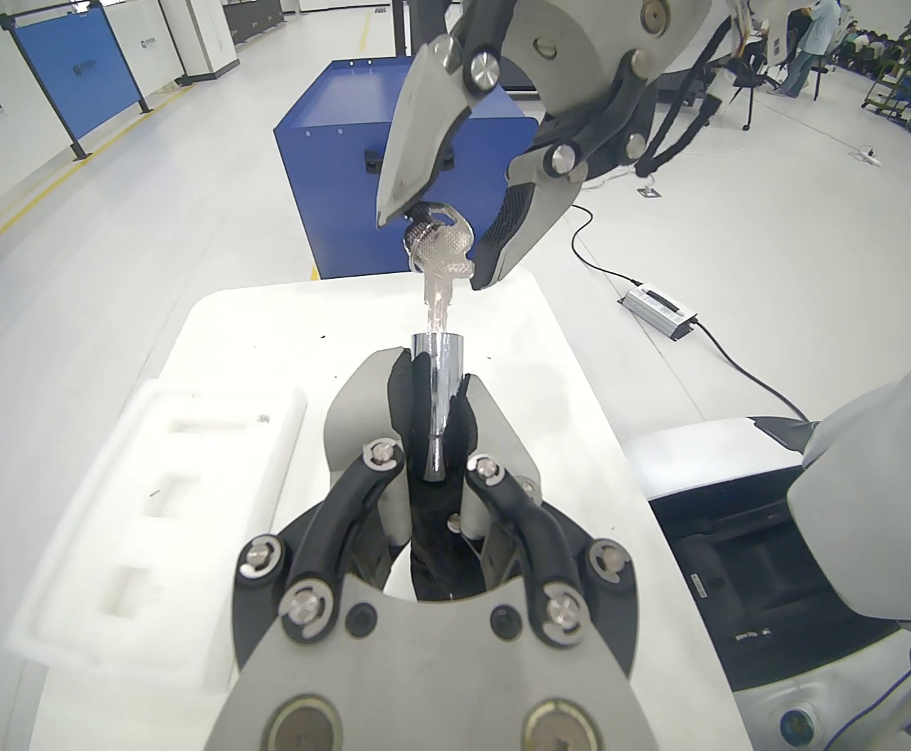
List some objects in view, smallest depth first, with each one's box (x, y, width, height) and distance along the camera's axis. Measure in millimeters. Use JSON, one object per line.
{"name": "white foam tray", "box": [8, 381, 298, 310], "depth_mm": 287}
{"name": "blue metal cabinet", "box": [275, 58, 262, 220], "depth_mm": 509}
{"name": "silver power adapter", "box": [618, 283, 79, 58], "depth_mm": 1362}

